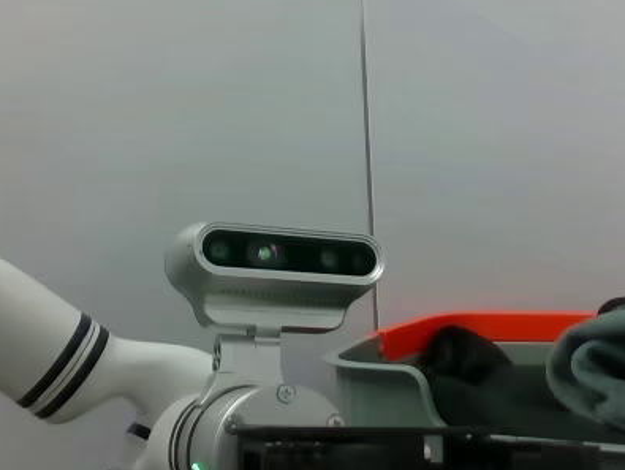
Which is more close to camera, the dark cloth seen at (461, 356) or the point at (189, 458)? the point at (189, 458)
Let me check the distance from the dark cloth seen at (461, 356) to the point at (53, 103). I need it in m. 0.378 meters
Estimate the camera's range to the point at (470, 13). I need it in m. 0.784 meters
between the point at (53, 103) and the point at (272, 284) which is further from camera the point at (53, 103)
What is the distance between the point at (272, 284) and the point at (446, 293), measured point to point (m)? 0.350 meters
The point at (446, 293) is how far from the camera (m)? 0.792 meters
